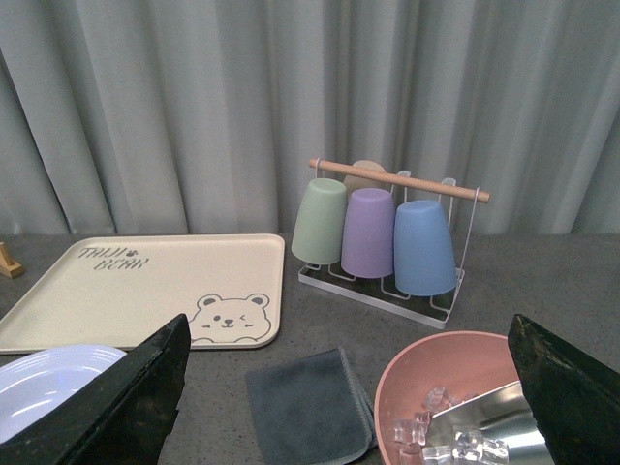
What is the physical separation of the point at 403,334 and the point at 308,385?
15.3cm

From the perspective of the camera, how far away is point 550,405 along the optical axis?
84 millimetres

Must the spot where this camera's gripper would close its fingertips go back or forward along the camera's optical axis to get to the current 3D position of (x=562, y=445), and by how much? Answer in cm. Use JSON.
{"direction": "back", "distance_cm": 1.9}

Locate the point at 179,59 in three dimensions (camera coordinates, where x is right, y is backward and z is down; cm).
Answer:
(-20.5, -60.0, -27.9)

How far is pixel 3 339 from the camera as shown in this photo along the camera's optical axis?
51.2 cm

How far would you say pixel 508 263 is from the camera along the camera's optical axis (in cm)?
66.0

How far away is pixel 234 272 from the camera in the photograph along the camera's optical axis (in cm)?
64.0

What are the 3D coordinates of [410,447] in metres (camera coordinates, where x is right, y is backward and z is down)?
(0.089, -0.343, 0.188)

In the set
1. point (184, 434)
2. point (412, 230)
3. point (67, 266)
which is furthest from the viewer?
point (67, 266)

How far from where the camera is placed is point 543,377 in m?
0.09

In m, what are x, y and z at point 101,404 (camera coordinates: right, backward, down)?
(-0.037, -0.067, 0.030)

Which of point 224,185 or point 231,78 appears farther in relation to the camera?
point 224,185

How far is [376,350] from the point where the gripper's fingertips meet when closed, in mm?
415

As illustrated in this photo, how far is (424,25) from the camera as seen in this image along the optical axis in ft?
2.01

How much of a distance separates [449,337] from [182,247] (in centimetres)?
50.4

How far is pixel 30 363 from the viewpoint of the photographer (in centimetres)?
42.9

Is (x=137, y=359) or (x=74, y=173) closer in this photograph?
(x=137, y=359)

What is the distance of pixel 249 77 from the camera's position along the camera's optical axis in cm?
61.2

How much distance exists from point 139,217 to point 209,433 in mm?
470

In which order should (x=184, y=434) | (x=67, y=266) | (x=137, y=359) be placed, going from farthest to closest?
(x=67, y=266)
(x=184, y=434)
(x=137, y=359)

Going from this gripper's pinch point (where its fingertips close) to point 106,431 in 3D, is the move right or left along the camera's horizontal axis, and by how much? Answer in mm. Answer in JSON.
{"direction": "left", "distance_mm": 43}

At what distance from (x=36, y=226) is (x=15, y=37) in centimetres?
34.5

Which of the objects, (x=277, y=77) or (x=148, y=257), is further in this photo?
(x=148, y=257)

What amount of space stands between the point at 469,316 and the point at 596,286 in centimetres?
23.4

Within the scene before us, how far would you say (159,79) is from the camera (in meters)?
0.62

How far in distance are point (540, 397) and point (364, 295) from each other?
1.593ft

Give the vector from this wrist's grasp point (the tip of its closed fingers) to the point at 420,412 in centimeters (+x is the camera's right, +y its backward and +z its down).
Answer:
(10.1, -28.0, 15.1)
